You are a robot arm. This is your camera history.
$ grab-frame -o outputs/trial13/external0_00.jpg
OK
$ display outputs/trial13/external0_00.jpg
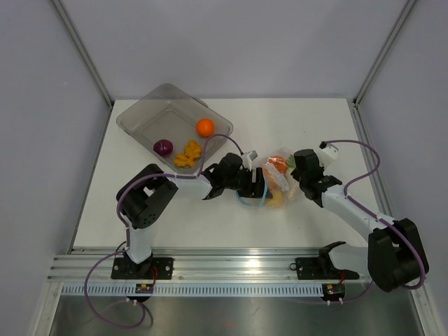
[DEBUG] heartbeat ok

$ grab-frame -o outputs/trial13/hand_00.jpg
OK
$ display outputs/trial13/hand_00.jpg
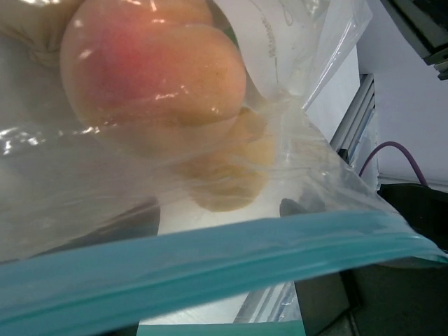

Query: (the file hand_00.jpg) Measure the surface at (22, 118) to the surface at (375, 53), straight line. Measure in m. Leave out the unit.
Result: 0.585
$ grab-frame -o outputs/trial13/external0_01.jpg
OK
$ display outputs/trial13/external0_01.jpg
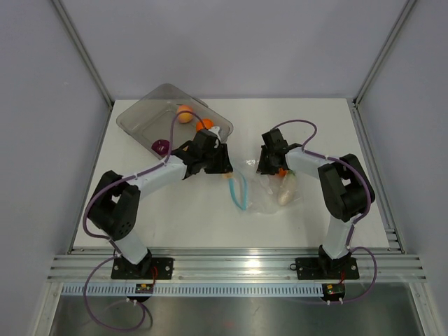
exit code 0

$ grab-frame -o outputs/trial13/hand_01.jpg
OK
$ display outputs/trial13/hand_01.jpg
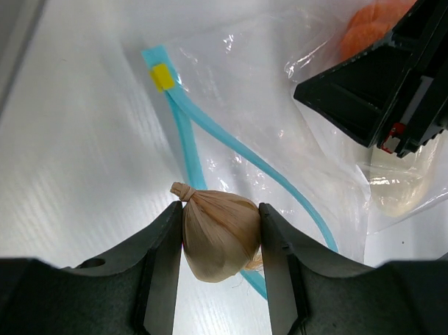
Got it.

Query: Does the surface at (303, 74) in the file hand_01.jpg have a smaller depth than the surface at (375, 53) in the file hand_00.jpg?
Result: yes
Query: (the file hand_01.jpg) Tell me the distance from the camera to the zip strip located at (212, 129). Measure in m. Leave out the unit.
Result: 0.224
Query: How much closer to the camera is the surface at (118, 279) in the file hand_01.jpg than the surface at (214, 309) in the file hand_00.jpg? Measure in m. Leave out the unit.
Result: 0.185
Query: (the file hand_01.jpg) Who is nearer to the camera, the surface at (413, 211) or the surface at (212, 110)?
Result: surface at (212, 110)
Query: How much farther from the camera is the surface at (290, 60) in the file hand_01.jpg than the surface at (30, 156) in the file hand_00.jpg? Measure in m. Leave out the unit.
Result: 0.123
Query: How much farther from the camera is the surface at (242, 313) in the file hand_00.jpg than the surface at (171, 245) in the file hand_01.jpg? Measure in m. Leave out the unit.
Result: 0.177
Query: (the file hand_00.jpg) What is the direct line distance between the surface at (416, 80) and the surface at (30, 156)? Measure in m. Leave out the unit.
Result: 0.625
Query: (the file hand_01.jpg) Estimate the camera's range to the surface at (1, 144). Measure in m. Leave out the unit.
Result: 0.171
